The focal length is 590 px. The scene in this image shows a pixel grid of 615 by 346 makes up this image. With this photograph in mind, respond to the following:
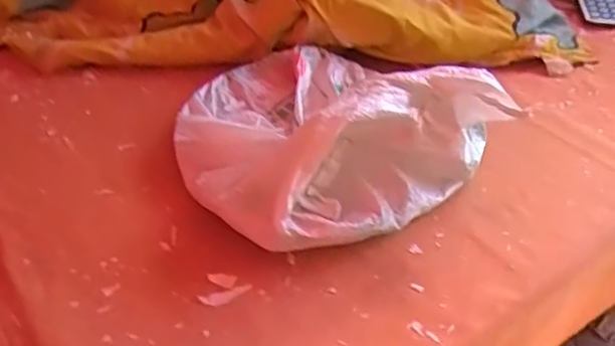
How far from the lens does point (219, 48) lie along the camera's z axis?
106.5 centimetres

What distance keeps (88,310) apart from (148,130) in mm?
356

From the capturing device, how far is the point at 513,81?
1030 millimetres

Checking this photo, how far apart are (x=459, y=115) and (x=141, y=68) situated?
1.781 feet

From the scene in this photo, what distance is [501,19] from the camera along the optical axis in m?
1.083

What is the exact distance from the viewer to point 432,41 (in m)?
0.995

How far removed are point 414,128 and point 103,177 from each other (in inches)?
16.68

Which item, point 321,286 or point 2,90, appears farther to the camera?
point 2,90

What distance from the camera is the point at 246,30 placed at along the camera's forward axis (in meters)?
1.086

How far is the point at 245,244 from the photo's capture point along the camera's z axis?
28.00 inches

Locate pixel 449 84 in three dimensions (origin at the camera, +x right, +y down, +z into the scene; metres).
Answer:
(0.176, -0.109, 0.727)

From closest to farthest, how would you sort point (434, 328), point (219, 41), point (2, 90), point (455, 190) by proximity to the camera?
point (434, 328)
point (455, 190)
point (2, 90)
point (219, 41)

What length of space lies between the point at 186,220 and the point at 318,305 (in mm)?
212

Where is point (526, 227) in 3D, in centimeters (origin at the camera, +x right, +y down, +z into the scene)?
(27.9, 7.0, 74.8)

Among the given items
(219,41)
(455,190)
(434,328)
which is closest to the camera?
(434,328)

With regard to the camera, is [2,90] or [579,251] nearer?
[579,251]

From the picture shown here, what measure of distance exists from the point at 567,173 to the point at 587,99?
0.774ft

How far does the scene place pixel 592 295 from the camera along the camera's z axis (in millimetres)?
855

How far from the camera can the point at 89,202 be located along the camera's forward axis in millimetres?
756

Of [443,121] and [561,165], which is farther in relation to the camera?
[561,165]

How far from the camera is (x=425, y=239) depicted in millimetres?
732

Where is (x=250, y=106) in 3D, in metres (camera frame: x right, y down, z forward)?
(-0.088, -0.103, 0.908)

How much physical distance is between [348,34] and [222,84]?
9.19 inches
